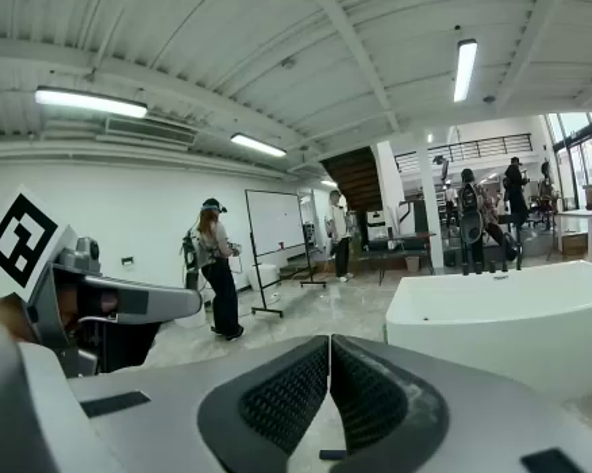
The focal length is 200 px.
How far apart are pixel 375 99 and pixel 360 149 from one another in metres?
1.932

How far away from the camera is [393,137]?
3.759 meters

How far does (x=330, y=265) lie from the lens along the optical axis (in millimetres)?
4784

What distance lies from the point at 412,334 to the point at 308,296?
2647 millimetres

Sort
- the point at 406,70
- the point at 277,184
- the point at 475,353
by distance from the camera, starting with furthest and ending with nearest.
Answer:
the point at 277,184, the point at 406,70, the point at 475,353

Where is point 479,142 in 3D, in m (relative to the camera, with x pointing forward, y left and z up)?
(3.448, -4.284, 2.279)

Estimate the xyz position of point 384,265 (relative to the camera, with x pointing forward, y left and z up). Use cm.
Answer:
(409.3, -188.3, -63.5)

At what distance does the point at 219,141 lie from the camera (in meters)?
3.624

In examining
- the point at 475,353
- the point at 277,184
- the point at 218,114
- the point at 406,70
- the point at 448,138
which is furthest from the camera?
the point at 277,184

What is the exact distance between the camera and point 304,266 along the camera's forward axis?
16.888 feet

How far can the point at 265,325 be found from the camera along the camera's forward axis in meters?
2.584

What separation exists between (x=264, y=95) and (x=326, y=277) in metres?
3.672

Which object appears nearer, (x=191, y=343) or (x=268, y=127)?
(x=191, y=343)

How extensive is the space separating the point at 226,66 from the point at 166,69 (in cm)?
69.9

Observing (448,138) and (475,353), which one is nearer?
(475,353)

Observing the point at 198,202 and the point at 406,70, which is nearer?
the point at 406,70

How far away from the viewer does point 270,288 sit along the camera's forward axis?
4294 millimetres

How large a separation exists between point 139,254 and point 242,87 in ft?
9.589

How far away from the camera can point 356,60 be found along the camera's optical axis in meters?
2.003

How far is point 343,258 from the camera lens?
398.6 centimetres

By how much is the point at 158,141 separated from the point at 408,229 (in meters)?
4.932

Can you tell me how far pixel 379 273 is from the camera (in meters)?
3.952

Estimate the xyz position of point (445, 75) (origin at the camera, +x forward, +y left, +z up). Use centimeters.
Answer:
(201.4, -208.8, 239.1)
